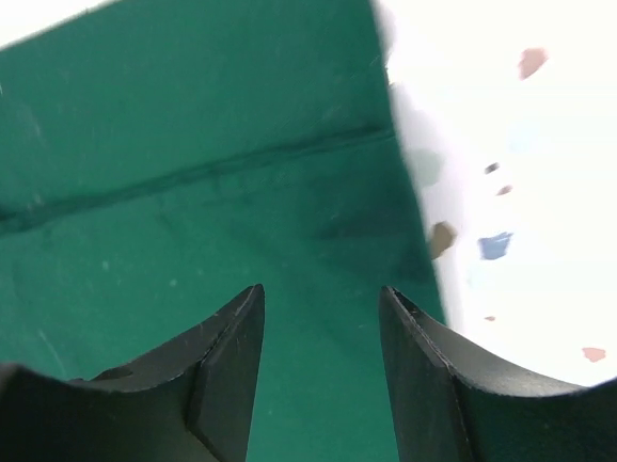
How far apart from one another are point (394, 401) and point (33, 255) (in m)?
0.191

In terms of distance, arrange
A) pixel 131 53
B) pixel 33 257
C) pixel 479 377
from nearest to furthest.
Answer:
pixel 479 377 → pixel 131 53 → pixel 33 257

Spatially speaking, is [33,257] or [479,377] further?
[33,257]

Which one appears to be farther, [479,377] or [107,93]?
[107,93]

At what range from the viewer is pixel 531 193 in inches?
5.80

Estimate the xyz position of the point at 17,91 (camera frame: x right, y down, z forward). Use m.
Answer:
(-0.121, -0.058, 0.179)

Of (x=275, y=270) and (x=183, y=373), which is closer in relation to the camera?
(x=183, y=373)

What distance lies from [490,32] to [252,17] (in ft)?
0.259

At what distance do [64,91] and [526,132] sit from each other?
17.8 cm

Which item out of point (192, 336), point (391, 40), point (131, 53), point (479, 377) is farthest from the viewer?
point (131, 53)

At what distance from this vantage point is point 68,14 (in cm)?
16.2

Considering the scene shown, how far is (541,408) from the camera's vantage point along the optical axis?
0.043m

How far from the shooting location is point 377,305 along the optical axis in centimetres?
17.9

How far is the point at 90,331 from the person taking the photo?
223 millimetres

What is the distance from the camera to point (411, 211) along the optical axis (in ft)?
0.522

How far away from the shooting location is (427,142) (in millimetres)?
149

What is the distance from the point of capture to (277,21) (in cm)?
14.5

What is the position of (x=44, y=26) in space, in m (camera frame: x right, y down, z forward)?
(-0.101, -0.079, 0.166)

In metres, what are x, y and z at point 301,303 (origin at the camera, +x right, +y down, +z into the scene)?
(-0.003, 0.032, 0.187)

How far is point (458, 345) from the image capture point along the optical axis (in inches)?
3.50

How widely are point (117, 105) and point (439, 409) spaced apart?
0.533ft

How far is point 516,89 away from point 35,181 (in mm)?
203

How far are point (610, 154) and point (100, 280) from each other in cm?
22.2
